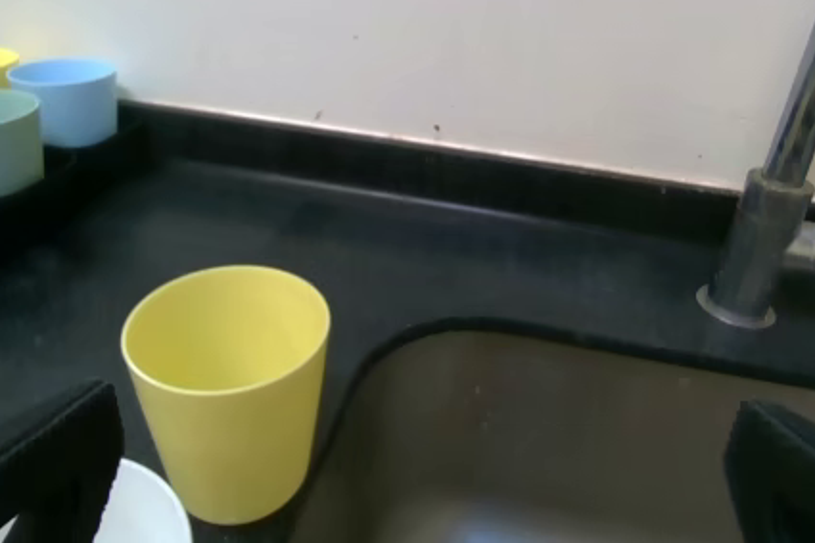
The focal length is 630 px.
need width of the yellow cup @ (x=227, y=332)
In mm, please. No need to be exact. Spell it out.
Sixty-five millimetres.
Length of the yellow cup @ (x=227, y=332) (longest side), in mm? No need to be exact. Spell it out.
Ninety-seven millimetres.
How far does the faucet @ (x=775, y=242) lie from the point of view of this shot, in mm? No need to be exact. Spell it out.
Three hundred sixty-one millimetres.
